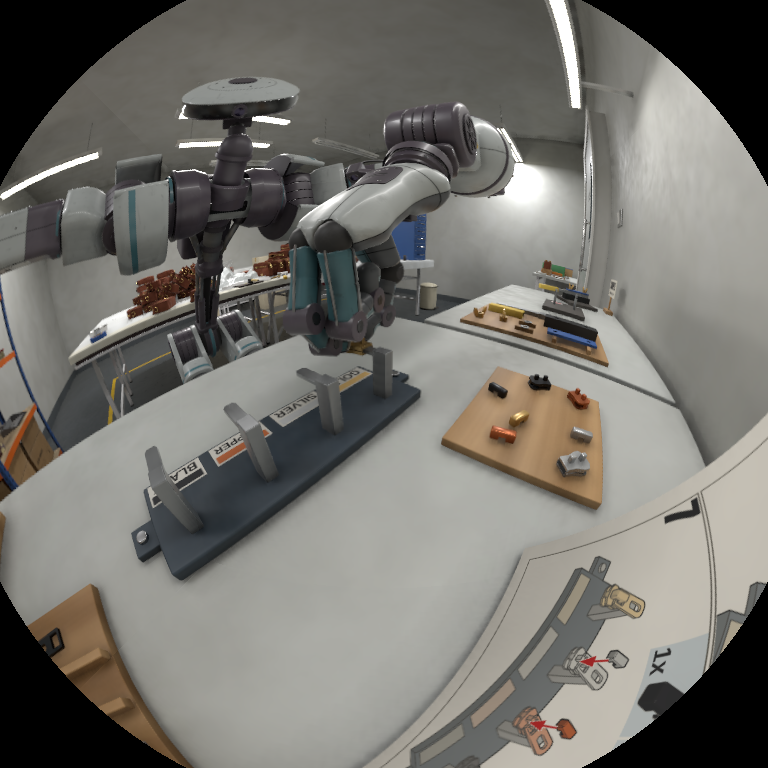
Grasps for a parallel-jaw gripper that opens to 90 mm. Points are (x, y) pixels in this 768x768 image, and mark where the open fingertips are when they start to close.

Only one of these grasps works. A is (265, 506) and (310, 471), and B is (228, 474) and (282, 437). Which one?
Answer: B

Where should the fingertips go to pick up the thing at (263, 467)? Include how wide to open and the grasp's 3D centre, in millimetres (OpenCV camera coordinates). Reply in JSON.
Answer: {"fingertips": [[232, 463], [273, 438]], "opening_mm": 33, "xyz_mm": [-84, 43, 149]}

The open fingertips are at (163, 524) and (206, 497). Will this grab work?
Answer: Yes

